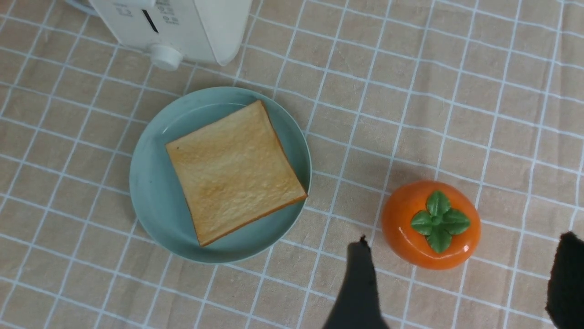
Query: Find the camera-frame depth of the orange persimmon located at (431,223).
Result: about 37.3 cm
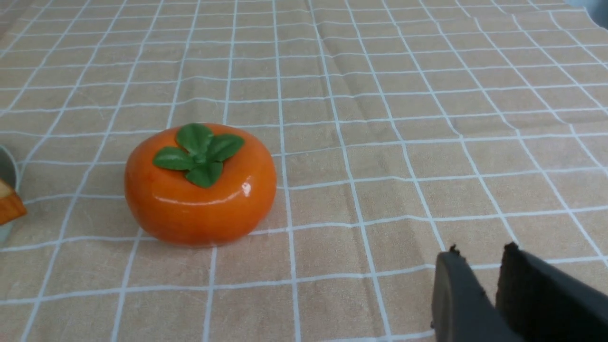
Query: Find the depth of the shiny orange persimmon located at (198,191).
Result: about 23.2 cm
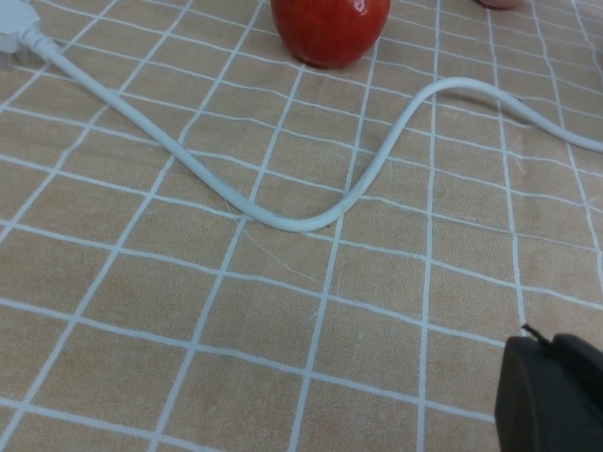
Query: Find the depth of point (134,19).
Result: about 37.0 cm
